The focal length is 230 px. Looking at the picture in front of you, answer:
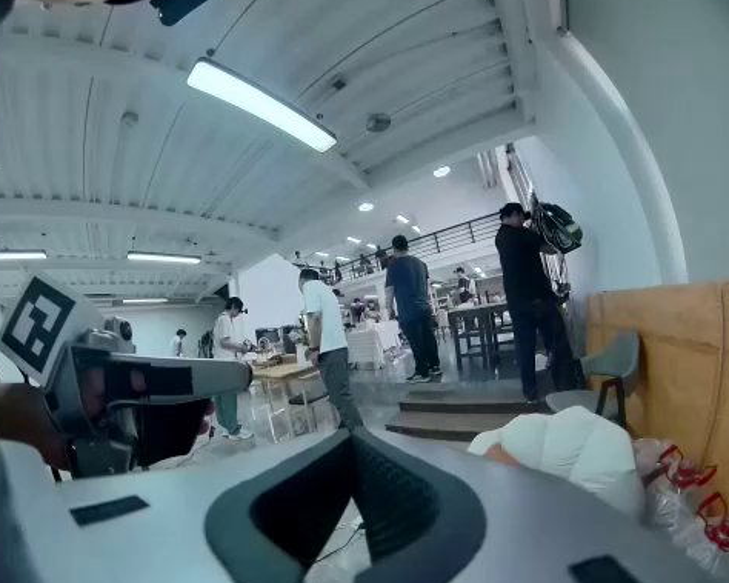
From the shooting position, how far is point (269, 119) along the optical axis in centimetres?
136.5

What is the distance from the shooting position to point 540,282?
1.525 metres

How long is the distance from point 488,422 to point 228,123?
130.09 inches

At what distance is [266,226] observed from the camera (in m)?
3.587

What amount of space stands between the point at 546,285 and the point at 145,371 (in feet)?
6.838

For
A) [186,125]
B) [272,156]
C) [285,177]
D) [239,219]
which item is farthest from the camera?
[239,219]

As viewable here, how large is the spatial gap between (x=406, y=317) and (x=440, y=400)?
98.2cm

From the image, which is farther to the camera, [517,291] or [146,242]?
[146,242]

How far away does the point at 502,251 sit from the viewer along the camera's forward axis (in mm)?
1681

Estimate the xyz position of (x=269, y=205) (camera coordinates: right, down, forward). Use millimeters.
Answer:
(-1294, -1218, 3008)

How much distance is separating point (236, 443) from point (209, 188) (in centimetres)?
291.7

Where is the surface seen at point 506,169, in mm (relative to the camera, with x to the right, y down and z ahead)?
(3999, -3459, 5719)

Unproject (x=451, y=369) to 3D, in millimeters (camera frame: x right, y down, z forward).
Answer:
(1129, 991, 2798)

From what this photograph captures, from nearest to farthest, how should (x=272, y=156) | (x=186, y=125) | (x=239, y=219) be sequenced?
(x=186, y=125)
(x=272, y=156)
(x=239, y=219)

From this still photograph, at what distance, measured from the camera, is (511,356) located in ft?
8.627

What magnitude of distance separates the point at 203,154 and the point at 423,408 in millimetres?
3293

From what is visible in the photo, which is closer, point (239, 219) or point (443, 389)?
point (443, 389)

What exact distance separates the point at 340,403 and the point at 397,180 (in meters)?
2.440

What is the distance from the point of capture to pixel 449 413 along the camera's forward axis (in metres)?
1.973

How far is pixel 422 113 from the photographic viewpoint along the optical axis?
1.919m

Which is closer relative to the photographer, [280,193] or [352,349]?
[280,193]

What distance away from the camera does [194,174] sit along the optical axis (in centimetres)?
197.9

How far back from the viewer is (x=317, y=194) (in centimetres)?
304.7
